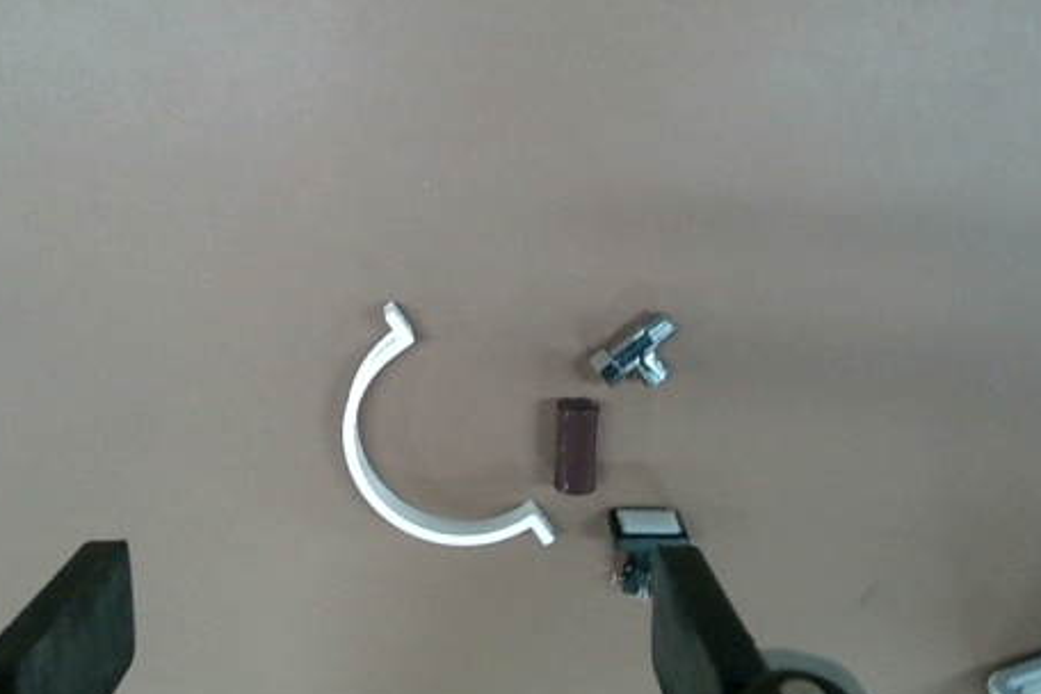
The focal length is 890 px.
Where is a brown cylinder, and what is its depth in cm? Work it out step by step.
Pixel: (574, 466)
Endpoints: (573, 494), (578, 398)
Apparent size = sqrt((578 - 573)^2 + (494 - 398)^2) = 96 px
True size: about 6.7 cm
Depth = focal length * true size / apparent size = 890 * 6.7 / 96 = 62.1 cm
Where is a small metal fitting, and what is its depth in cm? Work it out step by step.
Pixel: (631, 354)
Endpoints: (608, 383), (675, 331)
Apparent size = sqrt((675 - 608)^2 + (383 - 331)^2) = 85 px
True size: about 5.7 cm
Depth = focal length * true size / apparent size = 890 * 5.7 / 85 = 59.7 cm
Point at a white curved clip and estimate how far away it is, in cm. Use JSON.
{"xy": [444, 530], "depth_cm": 61.8}
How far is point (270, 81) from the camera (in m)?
0.577
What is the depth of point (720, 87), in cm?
58.1
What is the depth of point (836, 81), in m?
0.580
